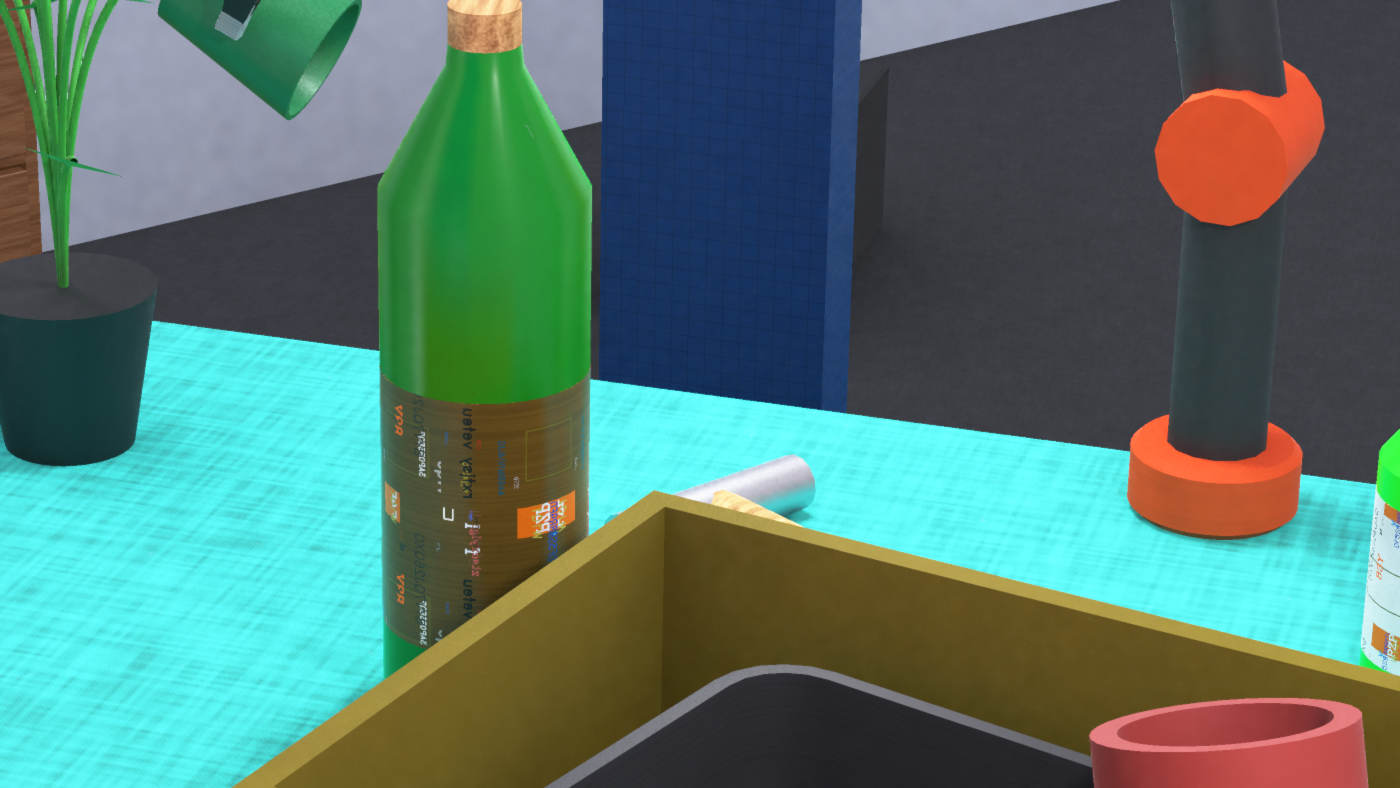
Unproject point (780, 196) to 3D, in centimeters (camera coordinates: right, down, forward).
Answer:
(7.1, -17.4, 343.5)

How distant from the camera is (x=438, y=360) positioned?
1579mm

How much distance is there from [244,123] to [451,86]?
321.4 centimetres

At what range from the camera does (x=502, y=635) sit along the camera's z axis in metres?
1.48

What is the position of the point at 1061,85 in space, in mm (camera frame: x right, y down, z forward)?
(490, -418, 5273)

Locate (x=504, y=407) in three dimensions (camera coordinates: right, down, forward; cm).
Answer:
(-8.0, 0.5, 158.4)

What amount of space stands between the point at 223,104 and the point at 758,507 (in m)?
2.99

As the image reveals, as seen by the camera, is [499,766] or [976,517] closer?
[499,766]

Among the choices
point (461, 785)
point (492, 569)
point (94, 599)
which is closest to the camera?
point (461, 785)

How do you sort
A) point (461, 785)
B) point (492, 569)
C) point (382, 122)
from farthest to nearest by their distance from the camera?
point (382, 122)
point (492, 569)
point (461, 785)

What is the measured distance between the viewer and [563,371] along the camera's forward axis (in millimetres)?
1594

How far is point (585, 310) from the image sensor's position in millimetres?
1600

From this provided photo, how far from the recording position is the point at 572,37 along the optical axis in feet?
16.47

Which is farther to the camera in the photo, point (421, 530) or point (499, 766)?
point (421, 530)

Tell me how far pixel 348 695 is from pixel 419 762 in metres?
0.24

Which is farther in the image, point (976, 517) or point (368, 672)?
point (976, 517)

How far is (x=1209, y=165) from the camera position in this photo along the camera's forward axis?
1.78m

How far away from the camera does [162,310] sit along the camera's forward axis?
4.45 meters

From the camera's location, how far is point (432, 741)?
1.45 meters

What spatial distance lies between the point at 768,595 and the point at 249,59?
535 millimetres

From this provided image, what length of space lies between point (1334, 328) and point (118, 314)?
279.5 cm

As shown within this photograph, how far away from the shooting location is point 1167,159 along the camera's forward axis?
1787 millimetres

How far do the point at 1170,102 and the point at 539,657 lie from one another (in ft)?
12.48
